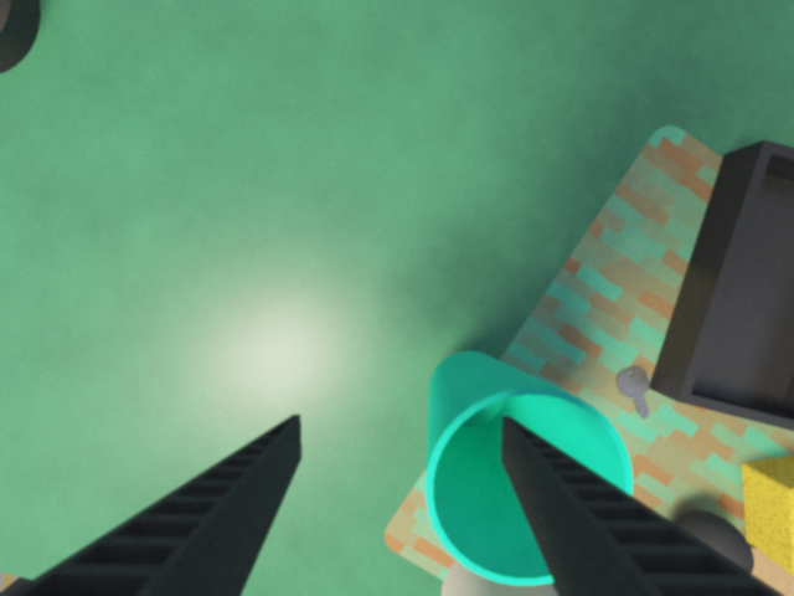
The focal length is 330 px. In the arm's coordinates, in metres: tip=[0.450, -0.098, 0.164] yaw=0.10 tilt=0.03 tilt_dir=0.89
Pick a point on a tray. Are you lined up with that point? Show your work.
Tray: pixel (751, 298)
Going straight down, the gripper lands at: (398, 356)
Offset right in the picture ≈ 0.256 m
Offset up in the picture ≈ 0.043 m
Picture right, in the arm's axes = (cos(yaw), sin(yaw)) = (cos(0.10), sin(0.10)) = (0.995, 0.100)
Picture up, in the arm's axes = (-sin(yaw), cos(yaw)) = (-0.100, 0.995)
Move = offset right · picture right + offset up · picture up = 0.256 · (0.995, 0.100) + 0.043 · (-0.100, 0.995) = (0.250, 0.068) m
Target = tip + move = (0.450, -0.098) + (0.250, 0.068) = (0.700, -0.030) m
Distance to move = √(0.250² + 0.068²) = 0.259 m
Lined up (within 0.02 m)? 0.259 ≥ 0.02, so no
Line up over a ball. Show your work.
Ball: pixel (717, 535)
Going straight down, the gripper lands at: (398, 356)
Offset right in the picture ≈ 0.215 m
Offset up in the picture ≈ -0.114 m
Picture right, in the arm's axes = (cos(yaw), sin(yaw)) = (cos(0.10), sin(0.10)) = (0.995, 0.100)
Picture up, in the arm's axes = (-sin(yaw), cos(yaw)) = (-0.100, 0.995)
Move = offset right · picture right + offset up · picture up = 0.215 · (0.995, 0.100) + (-0.114) · (-0.100, 0.995) = (0.225, -0.092) m
Target = tip + move = (0.450, -0.098) + (0.225, -0.092) = (0.675, -0.190) m
Distance to move = √(0.225² + (-0.092)²) = 0.243 m
Lined up before the move (within 0.02 m)? 0.243 ≥ 0.02, so no
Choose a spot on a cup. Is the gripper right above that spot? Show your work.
Cup: pixel (477, 472)
Going straight down, the gripper lands at: (398, 356)
Offset right in the picture ≈ 0.047 m
Offset up in the picture ≈ -0.057 m
Picture right, in the arm's axes = (cos(yaw), sin(yaw)) = (cos(0.10), sin(0.10)) = (0.995, 0.100)
Picture up, in the arm's axes = (-sin(yaw), cos(yaw)) = (-0.100, 0.995)
Move = offset right · picture right + offset up · picture up = 0.047 · (0.995, 0.100) + (-0.057) · (-0.100, 0.995) = (0.052, -0.052) m
Target = tip + move = (0.450, -0.098) + (0.052, -0.052) = (0.502, -0.150) m
Distance to move = √(0.052² + (-0.052)²) = 0.074 m
Lined up (within 0.02 m)? 0.074 ≥ 0.02, so no
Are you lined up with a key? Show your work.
Key: pixel (634, 388)
Going straight down, the gripper lands at: (398, 356)
Offset right in the picture ≈ 0.174 m
Offset up in the picture ≈ -0.022 m
Picture right, in the arm's axes = (cos(yaw), sin(yaw)) = (cos(0.10), sin(0.10)) = (0.995, 0.100)
Picture up, in the arm's axes = (-sin(yaw), cos(yaw)) = (-0.100, 0.995)
Move = offset right · picture right + offset up · picture up = 0.174 · (0.995, 0.100) + (-0.022) · (-0.100, 0.995) = (0.175, -0.004) m
Target = tip + move = (0.450, -0.098) + (0.175, -0.004) = (0.625, -0.102) m
Distance to move = √(0.175² + (-0.004)²) = 0.175 m
Lined up (within 0.02 m)? 0.175 ≥ 0.02, so no
